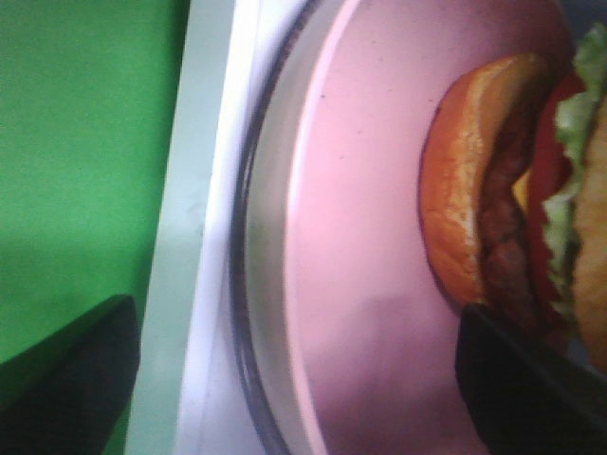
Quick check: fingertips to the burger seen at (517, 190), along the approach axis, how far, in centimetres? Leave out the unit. 3.8
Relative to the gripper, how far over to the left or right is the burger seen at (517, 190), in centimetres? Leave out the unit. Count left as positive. -6.7
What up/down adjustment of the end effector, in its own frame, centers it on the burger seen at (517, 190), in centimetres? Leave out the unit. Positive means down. -2.5
